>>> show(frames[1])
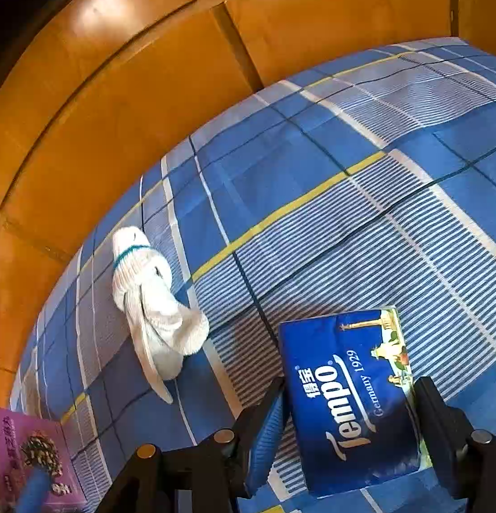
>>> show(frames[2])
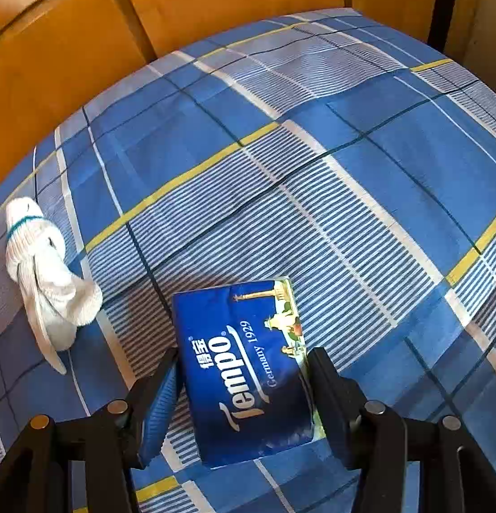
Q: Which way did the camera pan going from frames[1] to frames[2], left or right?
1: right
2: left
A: 1
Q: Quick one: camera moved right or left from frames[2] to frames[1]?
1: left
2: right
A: 1
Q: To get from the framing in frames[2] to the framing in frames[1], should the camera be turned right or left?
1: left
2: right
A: 1
